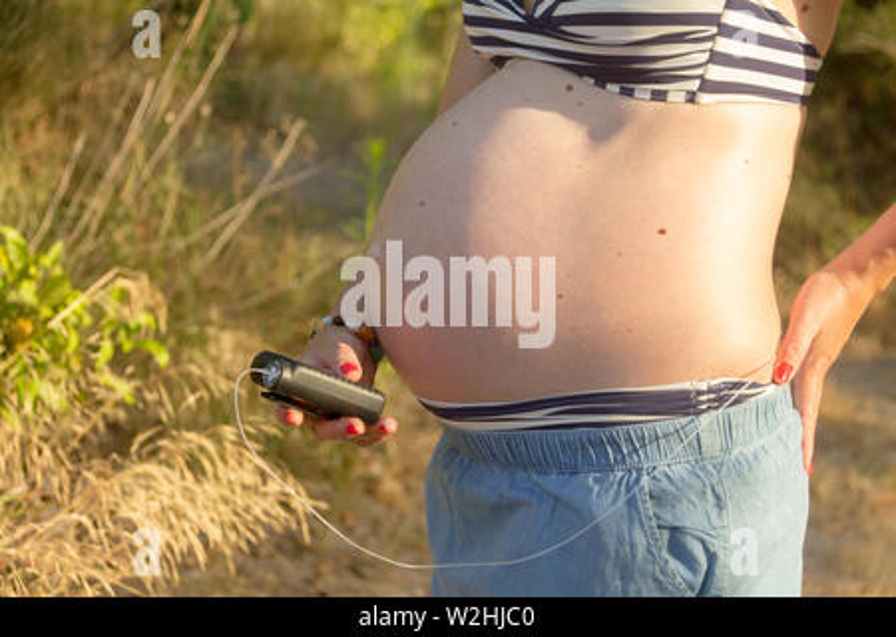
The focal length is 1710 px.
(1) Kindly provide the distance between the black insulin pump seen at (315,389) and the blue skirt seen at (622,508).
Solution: 0.23 meters
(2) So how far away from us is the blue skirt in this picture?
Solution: 1.14 meters
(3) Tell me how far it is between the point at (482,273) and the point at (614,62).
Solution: 0.17 meters
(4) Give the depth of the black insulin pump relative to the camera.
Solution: 1.18 meters
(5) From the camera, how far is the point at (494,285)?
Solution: 1.19 meters
